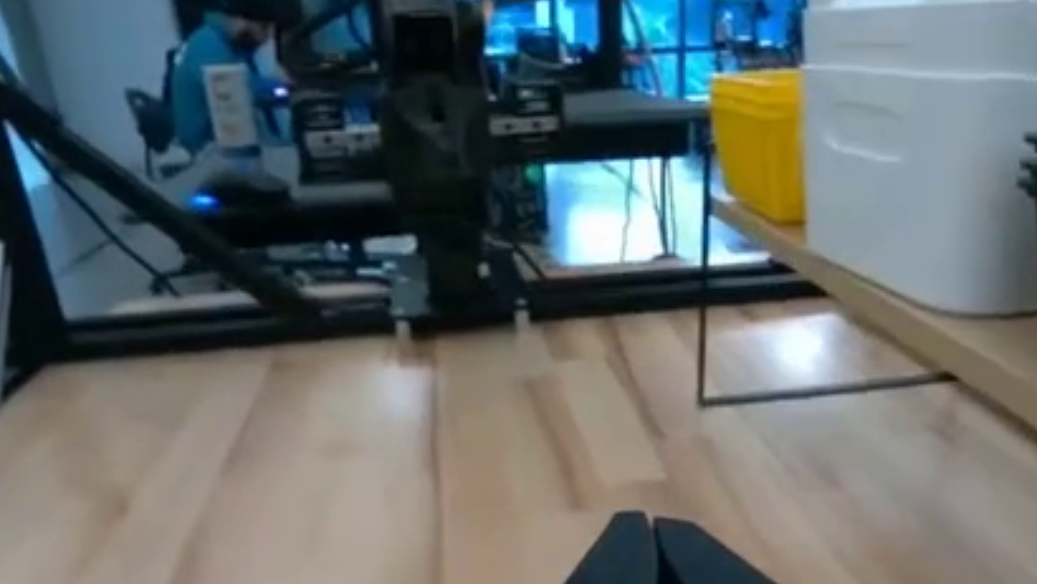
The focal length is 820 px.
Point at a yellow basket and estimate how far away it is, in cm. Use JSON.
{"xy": [749, 97], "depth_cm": 44.3}
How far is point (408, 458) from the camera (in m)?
0.512
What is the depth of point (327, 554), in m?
0.420
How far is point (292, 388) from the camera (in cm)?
62.0
